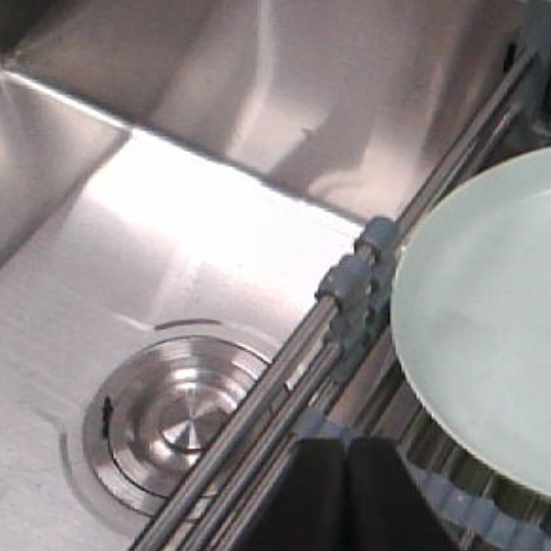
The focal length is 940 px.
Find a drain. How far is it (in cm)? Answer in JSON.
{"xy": [167, 402], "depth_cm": 49.2}
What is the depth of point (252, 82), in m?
0.539
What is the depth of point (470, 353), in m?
0.333
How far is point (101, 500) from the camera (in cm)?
45.3
